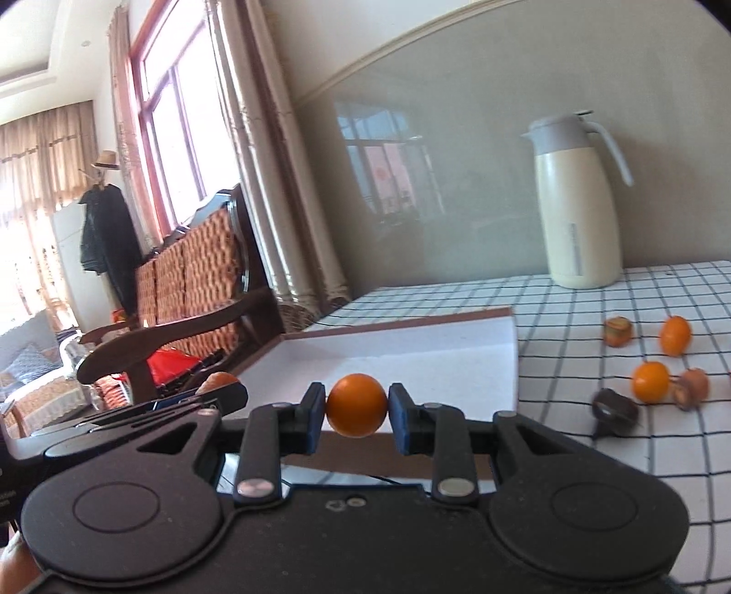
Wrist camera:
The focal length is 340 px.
1. What depth does the camera see the spot at pixel x=298, y=347 at?
Approximately 48.6 cm
2. Calculate the distance from the spot at pixel x=210, y=113 to the spot at pixel x=640, y=327.
Approximately 159.5 cm
3. If I'm looking through this camera, how far away is the spot at pixel x=564, y=317?
Approximately 38.0 cm
4. What's the distance to the spot at pixel x=510, y=218 from the camera position?
Approximately 58.4 cm
5. Figure out whether the spot at pixel x=210, y=306 or the spot at pixel x=640, y=327 is nearer the camera.
The spot at pixel x=640, y=327
6. Which of these is closer to the viewer: the spot at pixel x=361, y=305 or the spot at pixel x=210, y=113?
The spot at pixel x=361, y=305
